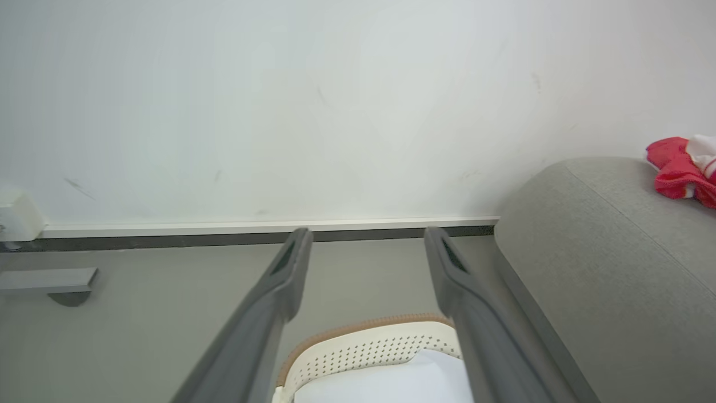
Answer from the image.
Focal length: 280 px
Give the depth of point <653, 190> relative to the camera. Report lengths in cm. Approximately 43.4 cm
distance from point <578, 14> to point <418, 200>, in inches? Approximately 18.7 in
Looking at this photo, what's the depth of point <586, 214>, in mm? Approximately 457 mm
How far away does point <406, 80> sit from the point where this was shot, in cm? Approximately 52.3 cm
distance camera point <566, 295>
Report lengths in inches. Approximately 18.4 in
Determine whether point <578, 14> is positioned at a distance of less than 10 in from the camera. No
